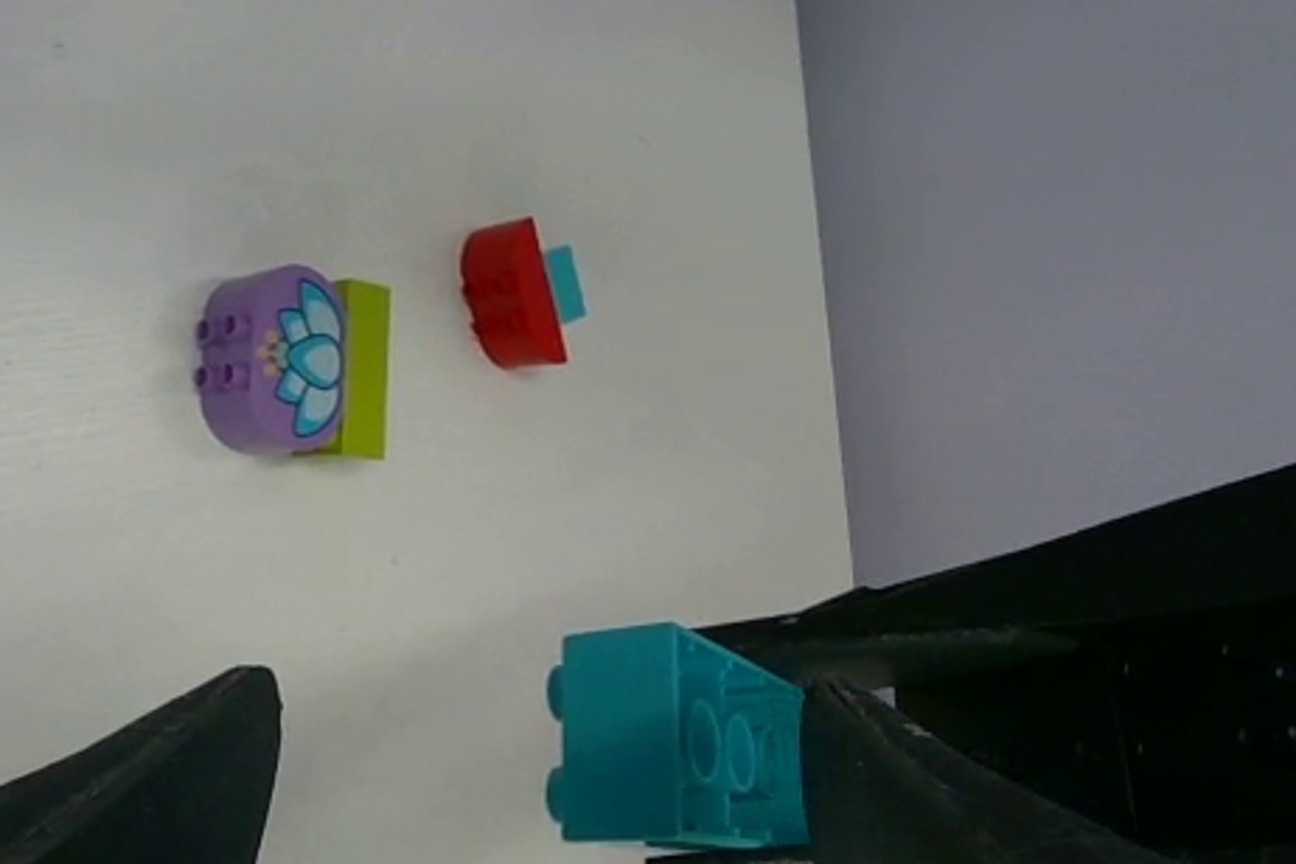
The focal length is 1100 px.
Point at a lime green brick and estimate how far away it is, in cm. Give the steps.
Position in the image: (368, 301)
Endpoints: (354, 457), (368, 283)
Size in pixels = √((368 − 354)² + (457 − 283)²) = 175 px
Actual size ≈ 6.2 cm
Depth = focal length × actual size / size in pixels = 1100 × 6.2 / 175 = 39.0 cm
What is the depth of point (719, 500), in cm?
62.3
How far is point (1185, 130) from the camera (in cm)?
59.9
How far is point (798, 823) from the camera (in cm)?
18.9
